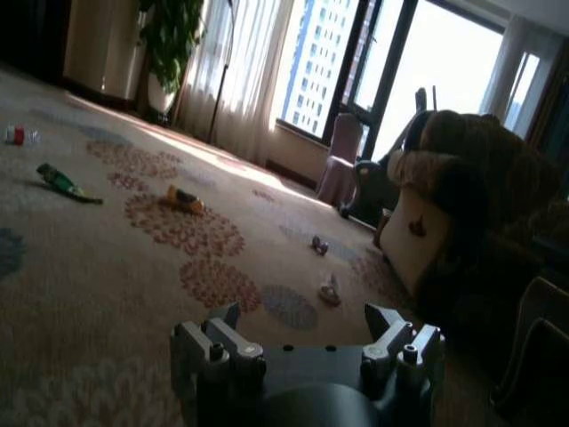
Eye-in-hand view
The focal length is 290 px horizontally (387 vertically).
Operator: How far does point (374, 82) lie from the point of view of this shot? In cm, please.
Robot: 388.2
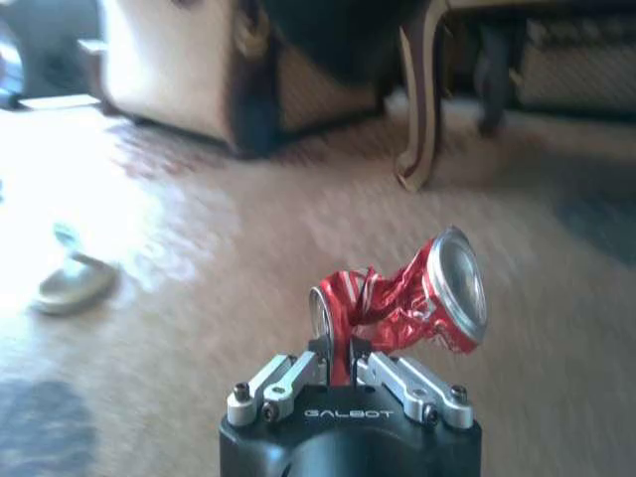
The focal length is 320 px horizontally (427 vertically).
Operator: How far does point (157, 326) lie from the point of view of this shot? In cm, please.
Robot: 41.2
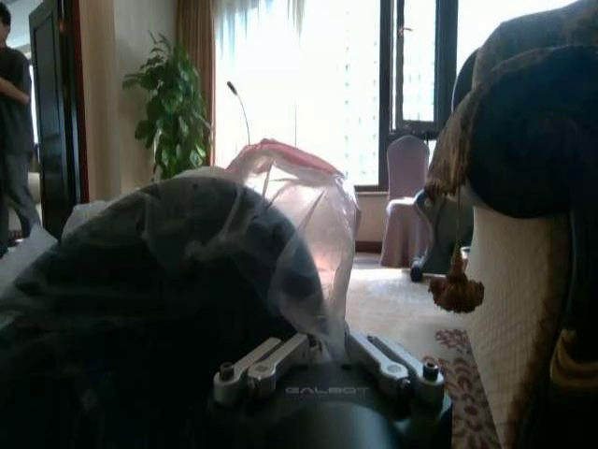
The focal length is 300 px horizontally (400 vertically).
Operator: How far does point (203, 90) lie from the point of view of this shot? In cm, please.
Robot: 362.3
